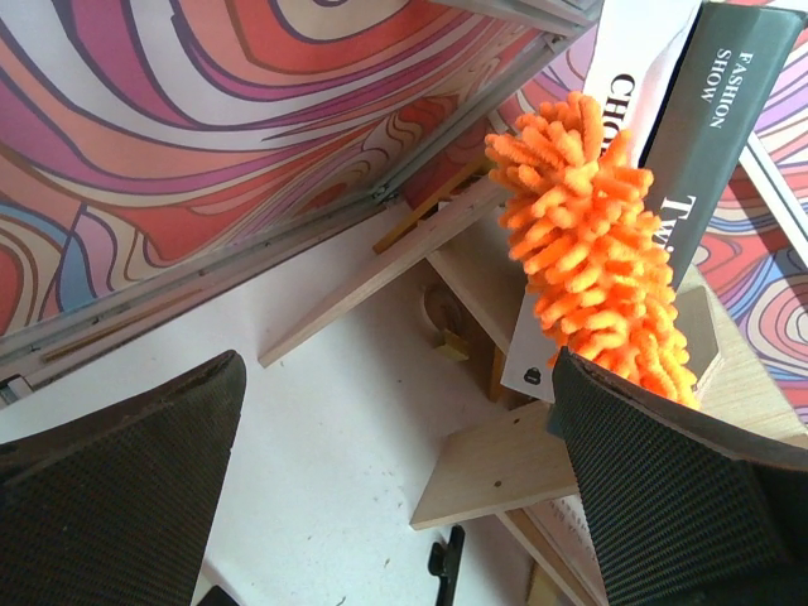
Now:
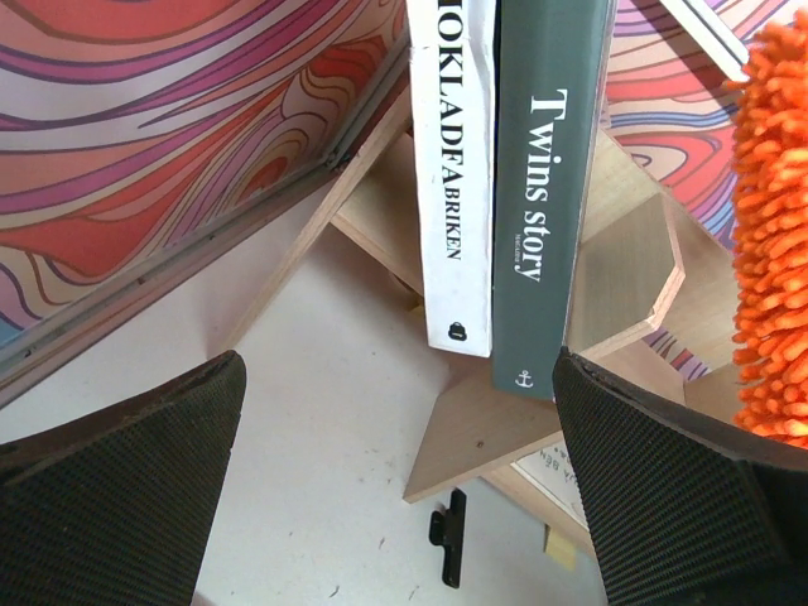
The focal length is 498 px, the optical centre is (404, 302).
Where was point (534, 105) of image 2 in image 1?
[665, 203]
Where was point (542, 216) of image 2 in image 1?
hidden
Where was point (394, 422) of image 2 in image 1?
[410, 450]
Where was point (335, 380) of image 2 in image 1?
[363, 400]
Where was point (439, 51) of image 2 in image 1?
hidden
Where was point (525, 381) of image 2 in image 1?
hidden
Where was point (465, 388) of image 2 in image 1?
[485, 427]
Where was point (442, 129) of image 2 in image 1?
hidden
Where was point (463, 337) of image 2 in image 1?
[537, 382]
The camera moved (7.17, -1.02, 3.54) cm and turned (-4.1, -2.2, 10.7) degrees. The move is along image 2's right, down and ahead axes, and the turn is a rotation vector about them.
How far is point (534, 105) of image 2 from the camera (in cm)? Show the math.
Same point in image 1: (665, 203)
Lens distortion: small
With the camera's turn undone = (665, 203) rotated by (4.1, 2.2, -10.7) degrees = (668, 112)
Disparity in x = 668 - 534 = 134 px
Pixels from centre = 668 - 404 = 264 px
Depth = (focal length * move right - pixels from centre * move ahead) / disparity = (498 * 7.17 - 264 * 3.54) / 134 = (3570.66 - 934.56) / 134 = 2636.1 / 134 = 19.7 cm
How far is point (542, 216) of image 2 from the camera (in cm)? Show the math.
Same point in image 1: hidden, so can't triangulate
Depth ≈ 23.0 cm
